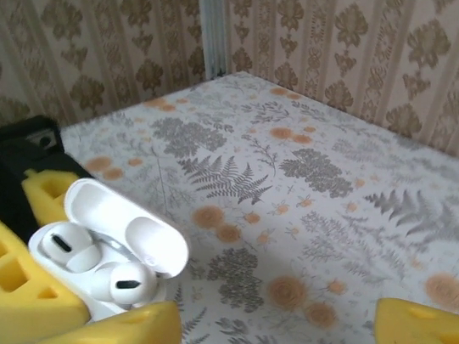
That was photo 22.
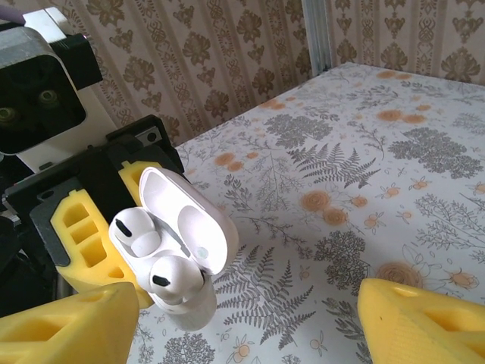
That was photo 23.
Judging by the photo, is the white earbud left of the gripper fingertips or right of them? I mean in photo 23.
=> left
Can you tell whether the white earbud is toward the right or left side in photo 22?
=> left
